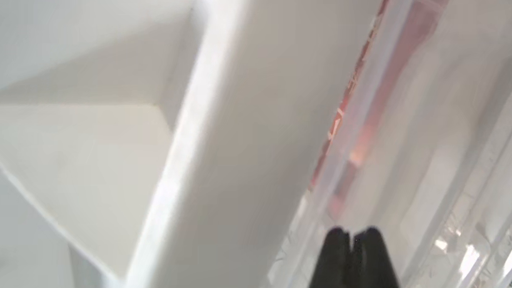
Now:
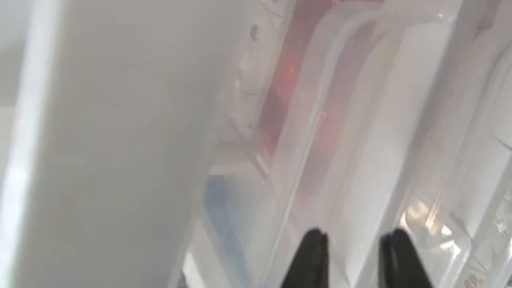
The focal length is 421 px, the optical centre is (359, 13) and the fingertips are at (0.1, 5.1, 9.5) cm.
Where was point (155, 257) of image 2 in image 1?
[256, 262]
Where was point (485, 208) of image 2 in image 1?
[505, 217]
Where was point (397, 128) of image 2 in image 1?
[453, 147]
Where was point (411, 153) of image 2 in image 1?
[461, 169]
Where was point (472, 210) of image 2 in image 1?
[492, 218]
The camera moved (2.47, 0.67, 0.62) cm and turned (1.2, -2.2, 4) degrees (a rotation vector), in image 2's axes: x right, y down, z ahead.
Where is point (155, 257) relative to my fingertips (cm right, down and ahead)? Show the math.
Same point in image 1: (256, 262)
Lens distortion: small
Corrected for the turn = (256, 262) rotated by (-1.2, 2.2, -4) degrees = (290, 278)
Parallax in x = 290 − 155 = 135 px
Pixels from centre = 290 − 359 = -69 px
Depth = (focal length × move right − pixels from centre × move ahead) ÷ parallax = (421 × 2.47 − (-69) × 0.62) ÷ 135 = (1039.87 − (-42.78)) ÷ 135 = 1082.65 ÷ 135 = 8.0 cm
Right of the camera ≈ -3.9 cm
Down from the camera ≈ 4.3 cm
From the fingertips = (right, down, depth) − fingertips = (-3.9, 4.3, 8.0) − (0.1, 5.1, 9.5) = (-4.0, -0.8, -1.5) cm
Between the fingers? maybe
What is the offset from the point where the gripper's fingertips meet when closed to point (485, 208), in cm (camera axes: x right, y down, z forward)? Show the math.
Same point in image 1: (505, 217)
Lens distortion: small
Corrected for the turn = (505, 217) rotated by (-1.2, 2.2, -4) degrees = (540, 220)
Parallax in x = 540 − 485 = 55 px
Pixels from centre = 540 − 359 = 181 px
Depth = (focal length × move right − pixels from centre × move ahead) ÷ parallax = (421 × 2.47 − 181 × 0.62) ÷ 55 = (1039.87 − 112.22) ÷ 55 = 927.65 ÷ 55 = 16.9 cm
Right of the camera ≈ 5.1 cm
Down from the camera ≈ 7.3 cm
From the fingertips = (right, down, depth) − fingertips = (5.1, 7.3, 16.9) − (0.1, 5.1, 9.5) = (5.0, 2.2, 7.4) cm
Between the fingers? no
